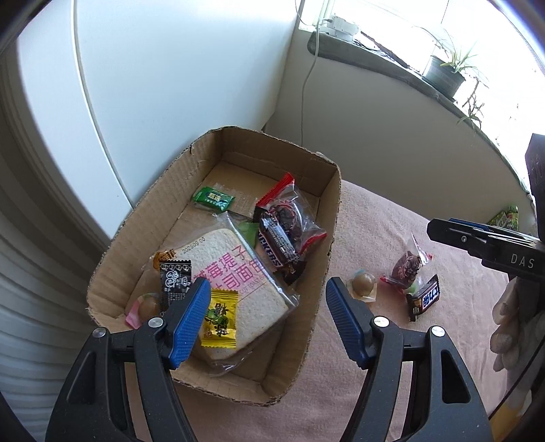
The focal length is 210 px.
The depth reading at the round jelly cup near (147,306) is 15.5 centimetres.
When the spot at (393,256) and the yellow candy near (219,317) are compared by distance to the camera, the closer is the yellow candy near (219,317).
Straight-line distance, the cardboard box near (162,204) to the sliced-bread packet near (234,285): 11.3 centimetres.
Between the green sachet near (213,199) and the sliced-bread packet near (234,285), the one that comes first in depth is the sliced-bread packet.
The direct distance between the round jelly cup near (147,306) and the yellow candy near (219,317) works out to 7.6 centimetres.
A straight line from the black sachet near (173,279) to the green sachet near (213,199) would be 11.5 centimetres long.
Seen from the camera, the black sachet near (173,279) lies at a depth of 14.8 centimetres.
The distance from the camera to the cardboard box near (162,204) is 19.4 centimetres.
